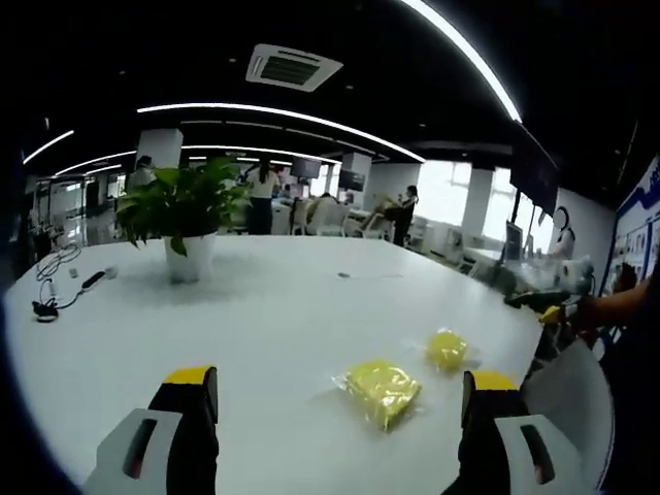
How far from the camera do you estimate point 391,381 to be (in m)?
0.26

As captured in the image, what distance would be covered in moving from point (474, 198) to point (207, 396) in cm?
513.6

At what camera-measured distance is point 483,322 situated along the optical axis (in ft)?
1.75

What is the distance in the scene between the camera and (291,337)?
0.37 metres

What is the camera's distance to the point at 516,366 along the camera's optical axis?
0.34 metres

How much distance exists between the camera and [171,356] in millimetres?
244

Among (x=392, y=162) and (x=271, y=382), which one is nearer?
(x=271, y=382)

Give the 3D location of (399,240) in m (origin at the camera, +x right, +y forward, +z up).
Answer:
(1.034, 3.728, 0.462)

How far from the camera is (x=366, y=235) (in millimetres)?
3053

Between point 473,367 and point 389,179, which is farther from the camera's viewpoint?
point 389,179

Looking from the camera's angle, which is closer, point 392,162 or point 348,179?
point 348,179

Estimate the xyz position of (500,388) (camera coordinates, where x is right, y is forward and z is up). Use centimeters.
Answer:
(7.4, 6.9, -5.6)

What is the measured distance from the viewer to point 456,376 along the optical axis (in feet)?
1.05

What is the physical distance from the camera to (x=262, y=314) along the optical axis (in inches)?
16.70

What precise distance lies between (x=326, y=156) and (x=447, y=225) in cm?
405.6

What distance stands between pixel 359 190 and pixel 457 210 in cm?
236.5

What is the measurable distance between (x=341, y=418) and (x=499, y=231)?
4.70 meters

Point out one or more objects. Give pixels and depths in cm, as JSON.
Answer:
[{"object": "potted plant", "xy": [184, 222], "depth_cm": 40.6}, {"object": "white table", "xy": [278, 309], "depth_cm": 45.3}, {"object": "squarish block", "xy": [380, 390], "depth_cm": 24.1}, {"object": "round block", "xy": [447, 349], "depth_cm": 34.5}]
